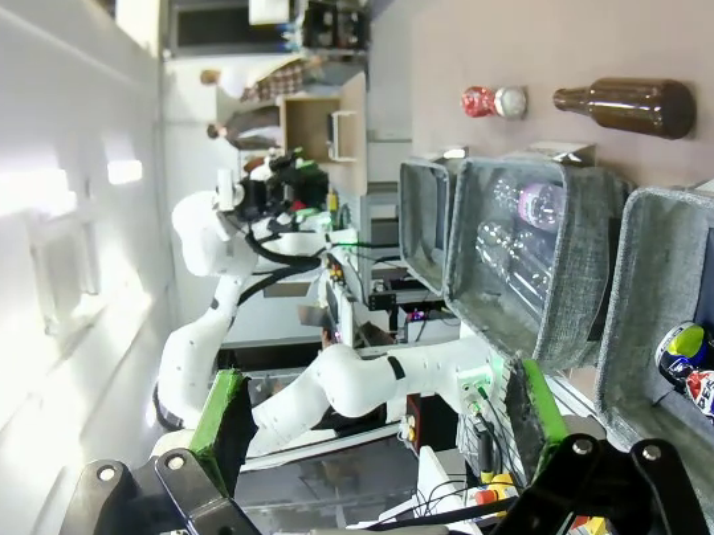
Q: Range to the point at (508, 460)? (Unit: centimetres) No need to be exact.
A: Around 101 cm.
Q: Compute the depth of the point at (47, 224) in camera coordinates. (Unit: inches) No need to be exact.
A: Maybe 96 in.
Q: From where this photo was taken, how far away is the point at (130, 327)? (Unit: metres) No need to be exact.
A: Roughly 3.76 m.
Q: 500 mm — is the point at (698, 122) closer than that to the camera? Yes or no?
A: Yes.
